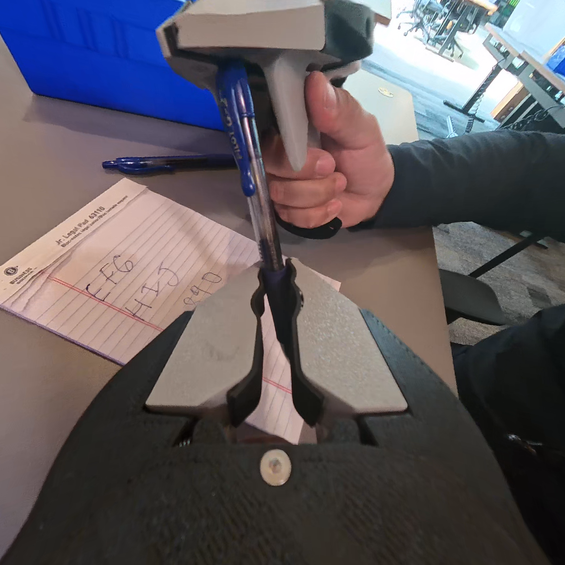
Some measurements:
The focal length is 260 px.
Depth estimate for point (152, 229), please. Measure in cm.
20.2 cm

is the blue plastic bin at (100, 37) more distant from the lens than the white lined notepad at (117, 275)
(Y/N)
Y

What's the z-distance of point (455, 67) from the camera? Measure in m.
4.253 m

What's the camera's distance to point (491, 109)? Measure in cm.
341.9 cm

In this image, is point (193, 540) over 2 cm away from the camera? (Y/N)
Y

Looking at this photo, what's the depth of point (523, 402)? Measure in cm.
26.6 cm

